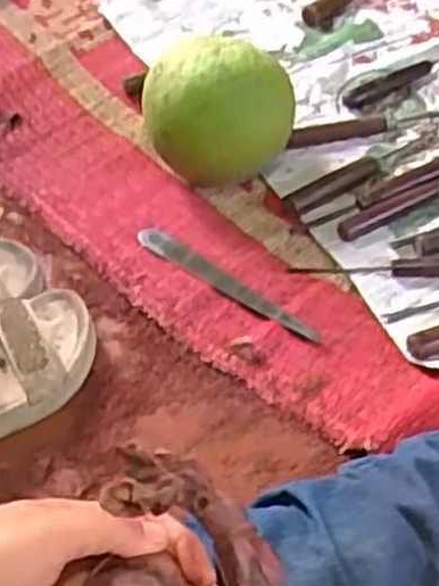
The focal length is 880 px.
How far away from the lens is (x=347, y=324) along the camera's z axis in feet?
2.369

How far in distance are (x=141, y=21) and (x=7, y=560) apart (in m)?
0.760

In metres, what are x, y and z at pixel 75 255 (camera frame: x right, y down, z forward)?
(-0.127, -0.033, 0.783)

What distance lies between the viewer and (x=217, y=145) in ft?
2.527

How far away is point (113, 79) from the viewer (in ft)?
3.152

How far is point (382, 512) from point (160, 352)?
296 mm

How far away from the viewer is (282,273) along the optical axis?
757 millimetres

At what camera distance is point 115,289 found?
759 mm

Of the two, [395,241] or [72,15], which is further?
[72,15]

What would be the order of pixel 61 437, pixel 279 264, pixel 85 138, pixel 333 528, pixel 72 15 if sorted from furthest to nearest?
pixel 72 15 → pixel 85 138 → pixel 279 264 → pixel 61 437 → pixel 333 528

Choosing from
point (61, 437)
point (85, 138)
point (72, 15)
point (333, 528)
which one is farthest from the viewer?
point (72, 15)

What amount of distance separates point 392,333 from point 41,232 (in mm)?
324

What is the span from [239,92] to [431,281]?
22.6 cm

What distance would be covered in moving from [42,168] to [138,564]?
0.549 meters

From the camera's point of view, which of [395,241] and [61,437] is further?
[395,241]

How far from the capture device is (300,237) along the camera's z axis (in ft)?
2.544

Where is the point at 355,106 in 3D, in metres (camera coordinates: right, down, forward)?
(0.137, -0.187, 0.883)

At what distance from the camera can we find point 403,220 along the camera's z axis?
78.1 centimetres

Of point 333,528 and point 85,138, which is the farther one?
point 85,138

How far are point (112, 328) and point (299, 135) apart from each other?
0.271m

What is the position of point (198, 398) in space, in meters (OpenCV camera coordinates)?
(-0.016, 0.082, 0.685)

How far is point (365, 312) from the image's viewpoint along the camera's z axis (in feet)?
2.397

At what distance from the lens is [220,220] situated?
80.3 cm
